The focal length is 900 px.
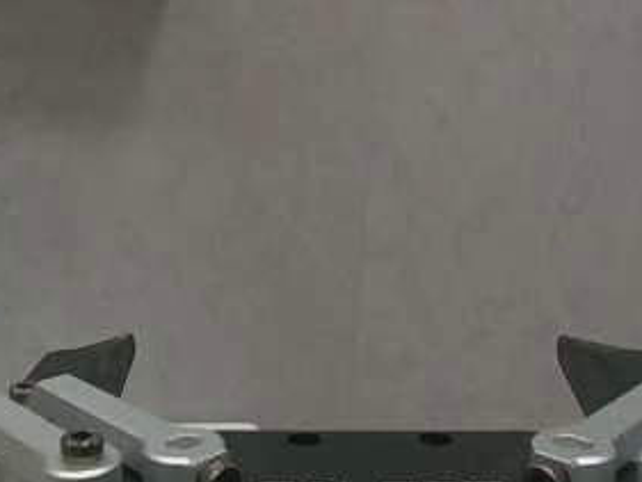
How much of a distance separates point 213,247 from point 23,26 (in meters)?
0.218

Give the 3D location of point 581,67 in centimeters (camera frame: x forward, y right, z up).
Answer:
(70.2, 21.0, 14.0)

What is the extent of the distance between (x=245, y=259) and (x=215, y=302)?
0.136ft

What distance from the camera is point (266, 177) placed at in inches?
26.83

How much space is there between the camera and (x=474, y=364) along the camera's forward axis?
751 mm

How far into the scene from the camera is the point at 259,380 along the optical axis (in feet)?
2.368

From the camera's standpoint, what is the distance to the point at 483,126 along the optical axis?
0.701m

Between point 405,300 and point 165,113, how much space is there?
0.804 feet

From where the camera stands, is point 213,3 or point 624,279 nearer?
point 213,3

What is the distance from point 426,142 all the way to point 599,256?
0.182m

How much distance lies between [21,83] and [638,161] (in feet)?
1.623

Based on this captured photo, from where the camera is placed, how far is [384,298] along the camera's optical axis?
72.3cm

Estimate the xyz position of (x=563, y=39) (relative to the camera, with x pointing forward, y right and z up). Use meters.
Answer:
(0.694, 0.193, 0.161)

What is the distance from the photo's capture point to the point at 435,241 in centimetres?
71.8

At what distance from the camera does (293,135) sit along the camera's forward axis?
677mm

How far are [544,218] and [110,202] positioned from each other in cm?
34.9

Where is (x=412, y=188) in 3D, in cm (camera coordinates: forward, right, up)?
(70.4, 7.2, 4.3)

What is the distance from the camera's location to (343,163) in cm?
69.0

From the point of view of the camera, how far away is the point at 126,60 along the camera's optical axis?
64.0 cm
